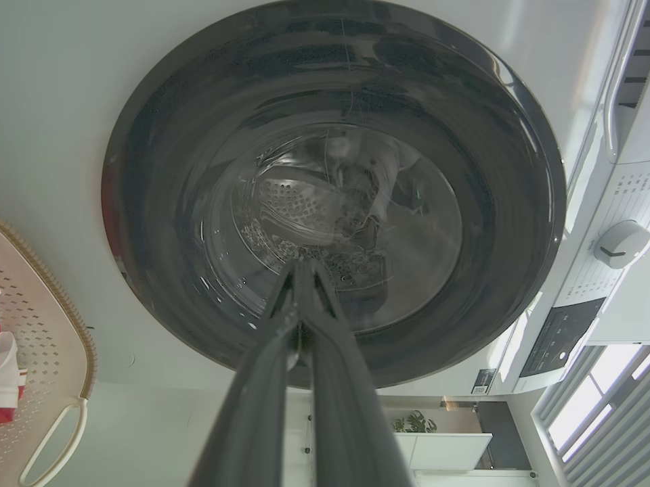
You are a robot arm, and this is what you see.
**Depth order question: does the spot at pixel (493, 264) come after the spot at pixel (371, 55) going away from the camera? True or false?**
true

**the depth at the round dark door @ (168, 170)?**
approx. 31.5 cm

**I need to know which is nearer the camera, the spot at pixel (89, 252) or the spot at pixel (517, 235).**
the spot at pixel (517, 235)

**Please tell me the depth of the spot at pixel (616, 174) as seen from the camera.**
approx. 35.4 cm

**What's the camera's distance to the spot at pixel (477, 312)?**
approx. 39.6 cm

